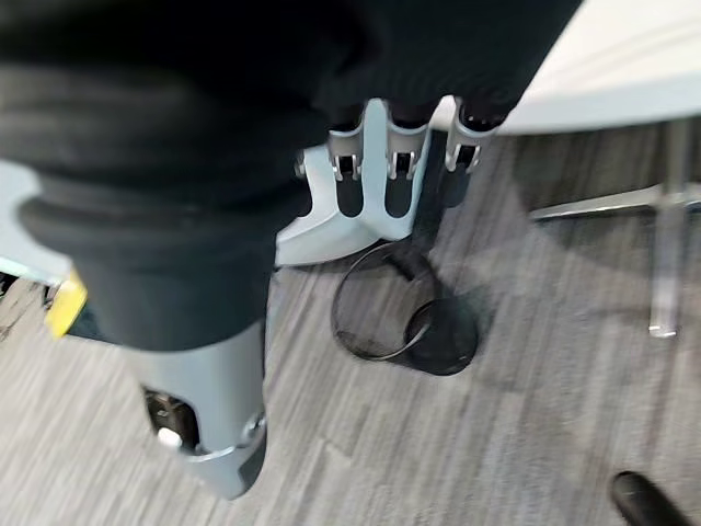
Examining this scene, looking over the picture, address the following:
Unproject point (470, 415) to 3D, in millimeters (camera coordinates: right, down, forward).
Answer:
(264, 265, 664)

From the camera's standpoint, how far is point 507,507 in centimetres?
57.5

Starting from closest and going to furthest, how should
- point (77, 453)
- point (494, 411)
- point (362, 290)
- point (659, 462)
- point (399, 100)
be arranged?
point (399, 100)
point (659, 462)
point (494, 411)
point (362, 290)
point (77, 453)

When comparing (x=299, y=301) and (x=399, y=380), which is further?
(x=299, y=301)

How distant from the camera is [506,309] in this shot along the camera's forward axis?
703 mm

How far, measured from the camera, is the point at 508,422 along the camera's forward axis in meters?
0.62

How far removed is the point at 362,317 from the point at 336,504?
1.406 ft

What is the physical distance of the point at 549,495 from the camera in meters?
0.55

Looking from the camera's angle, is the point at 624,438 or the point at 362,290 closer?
the point at 624,438

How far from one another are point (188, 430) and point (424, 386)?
73.2 centimetres

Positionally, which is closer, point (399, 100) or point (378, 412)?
point (399, 100)

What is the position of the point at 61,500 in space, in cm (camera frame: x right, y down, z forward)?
(-120.2, 98.0, 150.1)

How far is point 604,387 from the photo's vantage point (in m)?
0.56

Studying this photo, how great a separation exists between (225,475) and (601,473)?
0.67m

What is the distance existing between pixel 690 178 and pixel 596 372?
0.36 m

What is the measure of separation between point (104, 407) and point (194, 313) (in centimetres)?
196.7

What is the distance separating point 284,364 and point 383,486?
436mm

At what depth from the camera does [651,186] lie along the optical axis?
63.2cm

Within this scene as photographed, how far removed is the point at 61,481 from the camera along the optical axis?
1572 mm

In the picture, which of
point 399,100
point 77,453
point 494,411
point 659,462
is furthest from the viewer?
point 77,453

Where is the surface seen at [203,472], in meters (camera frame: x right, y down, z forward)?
(-0.032, 0.047, 0.083)

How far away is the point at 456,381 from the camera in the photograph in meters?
0.70

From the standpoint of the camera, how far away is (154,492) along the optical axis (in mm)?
1130
